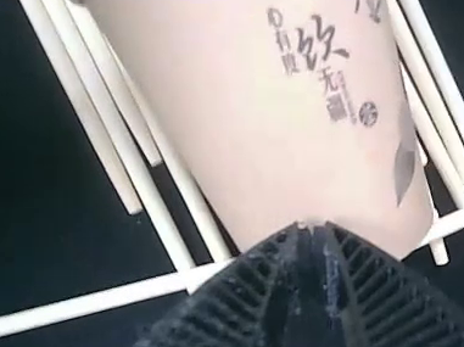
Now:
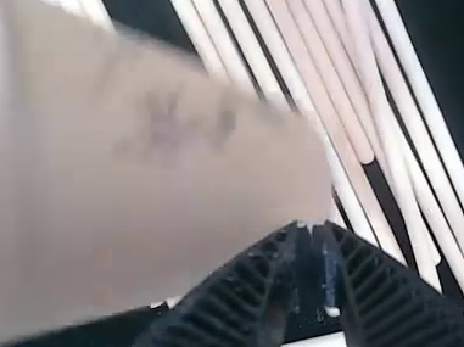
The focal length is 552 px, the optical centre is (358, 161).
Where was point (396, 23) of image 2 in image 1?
out of view
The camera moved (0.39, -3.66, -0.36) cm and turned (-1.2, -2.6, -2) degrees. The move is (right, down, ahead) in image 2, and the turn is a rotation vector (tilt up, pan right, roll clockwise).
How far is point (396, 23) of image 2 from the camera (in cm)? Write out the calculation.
Match in image 1: out of view, so can't triangulate
Depth by eye ~ 17.7 cm
